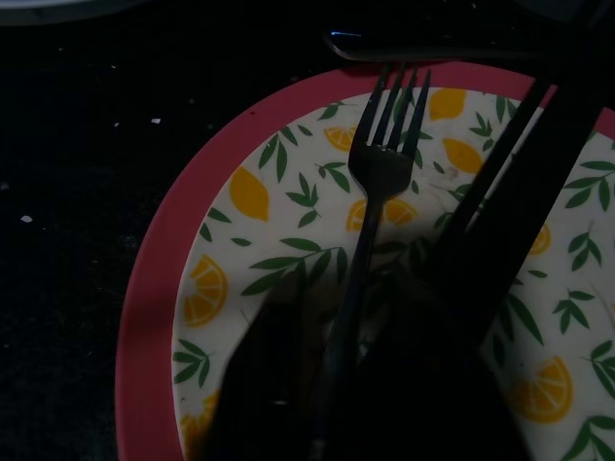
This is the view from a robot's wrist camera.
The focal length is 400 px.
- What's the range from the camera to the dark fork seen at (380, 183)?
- about 13.9 centimetres
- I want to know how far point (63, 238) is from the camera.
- about 13.0 centimetres
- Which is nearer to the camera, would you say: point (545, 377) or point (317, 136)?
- point (545, 377)
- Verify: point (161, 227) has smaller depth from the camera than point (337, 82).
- yes
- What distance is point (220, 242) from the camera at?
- about 12.5 centimetres
